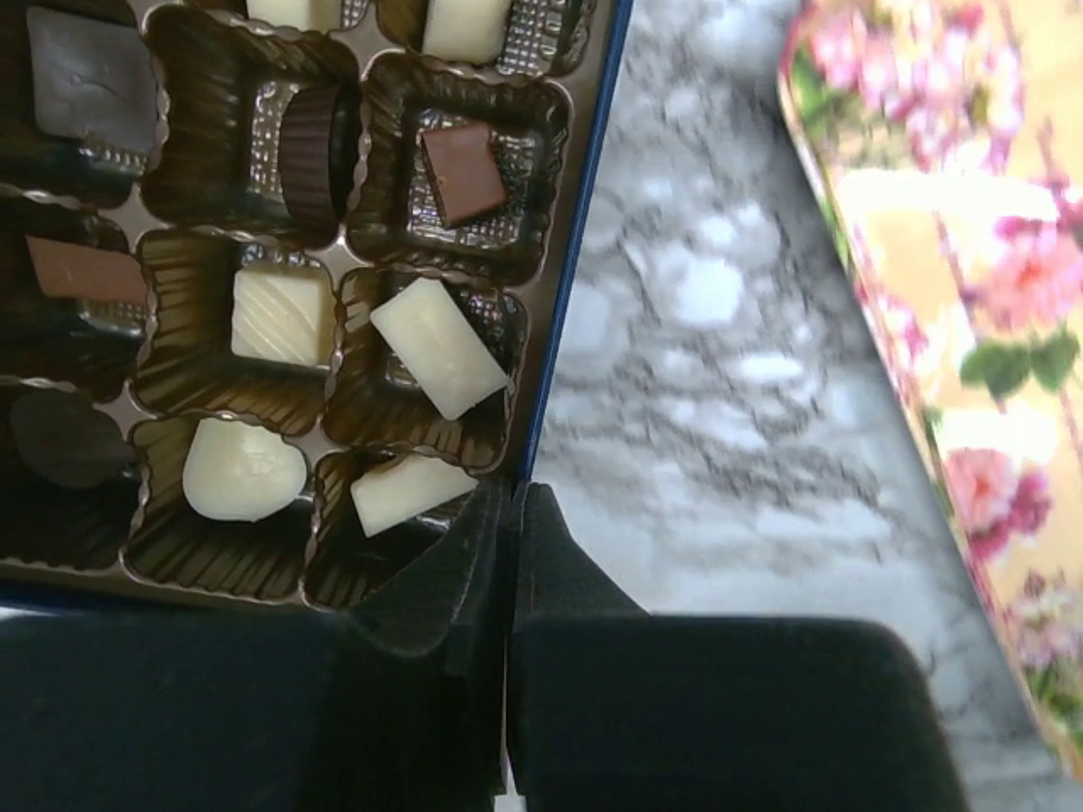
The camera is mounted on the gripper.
- How far is the chocolate located at (x=464, y=173) to the floral tin located at (x=934, y=119) (centimeters)?
- around 13.6 cm
- How far into the scene is the chocolate located at (x=464, y=173), counting from the camera (centimeters)?
- around 16.0 cm
- Planning a pinch grasp: is the chocolate located at (x=464, y=173) narrower than the 3 cm finger gap? Answer yes or no.
- yes
